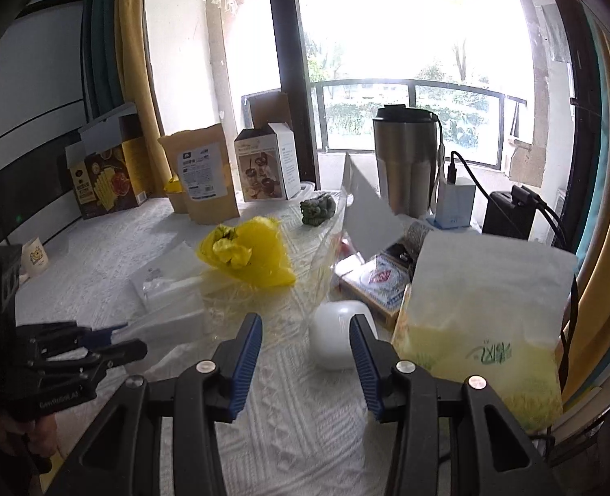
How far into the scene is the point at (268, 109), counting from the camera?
Approximately 457 millimetres

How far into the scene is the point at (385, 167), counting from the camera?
Approximately 309 millimetres

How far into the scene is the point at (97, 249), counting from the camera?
Approximately 439 millimetres

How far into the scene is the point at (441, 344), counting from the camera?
Approximately 112 millimetres

